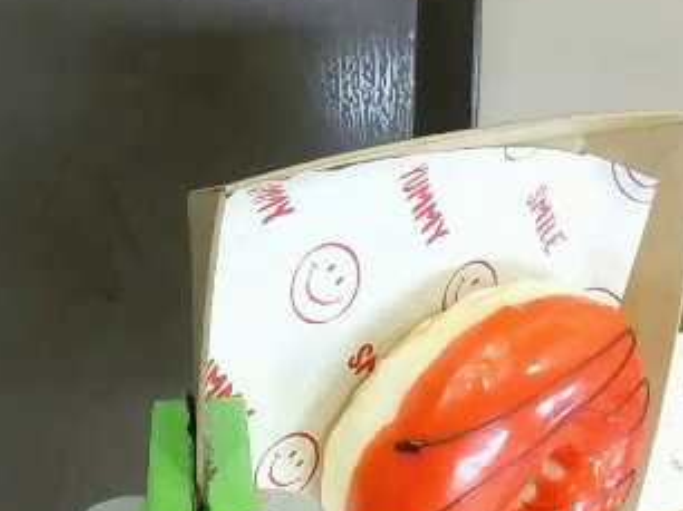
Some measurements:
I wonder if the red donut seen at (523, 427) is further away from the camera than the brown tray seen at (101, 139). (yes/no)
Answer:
no
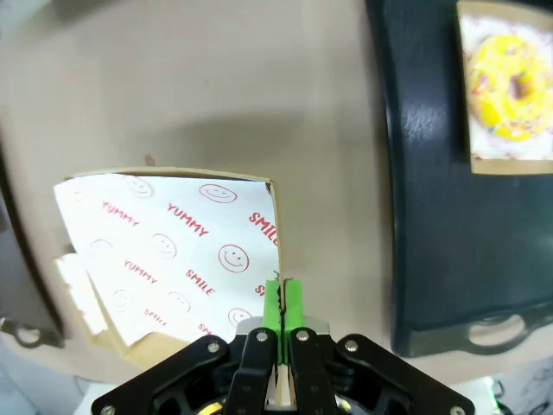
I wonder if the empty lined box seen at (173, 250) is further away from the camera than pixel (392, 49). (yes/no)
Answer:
no
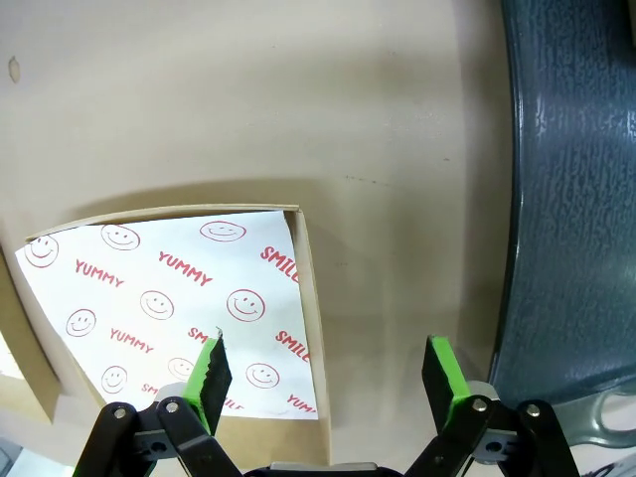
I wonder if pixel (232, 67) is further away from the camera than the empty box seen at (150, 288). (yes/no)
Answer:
no
